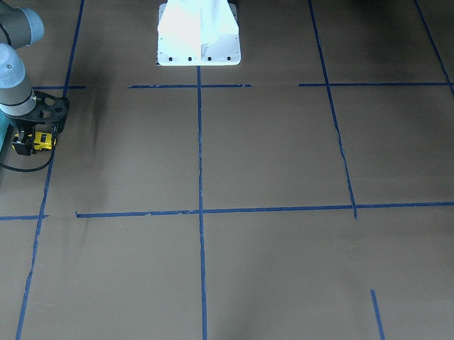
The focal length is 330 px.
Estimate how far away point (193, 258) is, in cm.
78.8
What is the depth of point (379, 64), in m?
1.066
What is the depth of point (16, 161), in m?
0.870
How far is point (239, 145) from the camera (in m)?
0.917
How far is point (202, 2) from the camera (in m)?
0.901
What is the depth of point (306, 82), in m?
1.019
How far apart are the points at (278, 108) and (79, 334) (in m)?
0.770
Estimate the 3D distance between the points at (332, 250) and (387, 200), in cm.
21.3
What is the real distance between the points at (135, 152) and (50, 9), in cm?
63.5
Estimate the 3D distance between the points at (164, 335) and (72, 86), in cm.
73.8
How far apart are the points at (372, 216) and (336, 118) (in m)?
0.306
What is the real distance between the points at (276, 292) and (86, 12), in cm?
106.5
